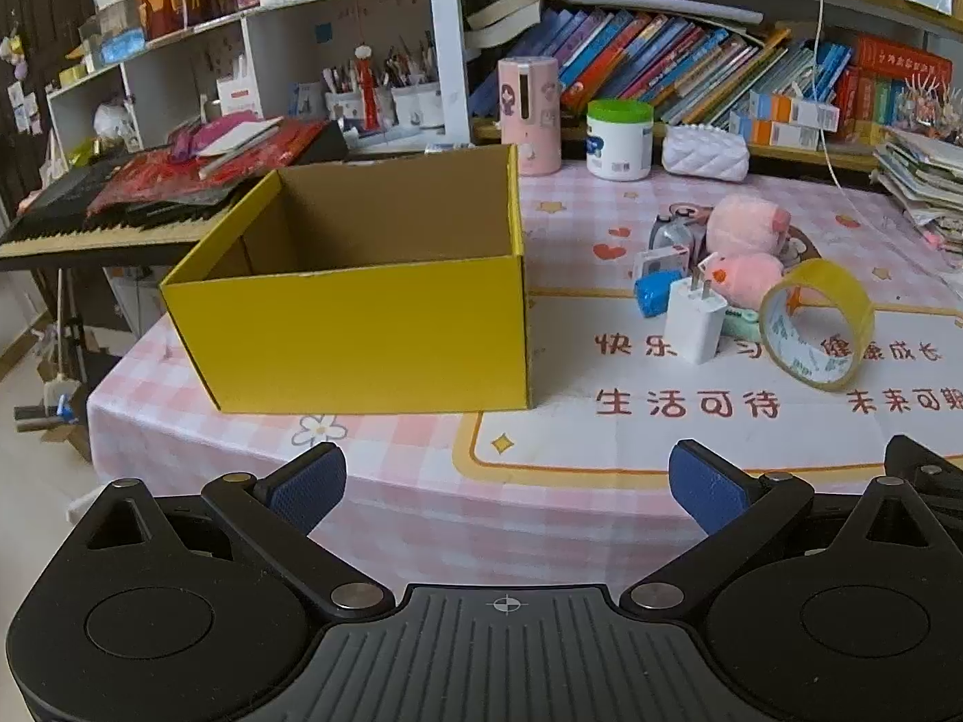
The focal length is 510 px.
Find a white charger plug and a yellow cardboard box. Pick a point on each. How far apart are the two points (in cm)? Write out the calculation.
White charger plug: at (696, 320), depth ≈ 35.0 cm
Yellow cardboard box: at (364, 330), depth ≈ 29.6 cm
Offset across the image ≈ 22.0 cm
Depth offset = 35.0 - 29.6 = 5.4 cm
Total distance = √(offset across the image² + depth offset²) = √(22.0² + 5.4²) = 22.7 cm
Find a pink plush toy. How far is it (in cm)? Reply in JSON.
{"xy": [748, 227], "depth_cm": 42.4}
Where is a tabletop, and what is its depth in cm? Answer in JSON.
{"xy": [384, 508], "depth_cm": 31.3}
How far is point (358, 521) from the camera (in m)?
0.331
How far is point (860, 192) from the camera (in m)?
0.656
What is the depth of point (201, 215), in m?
0.634
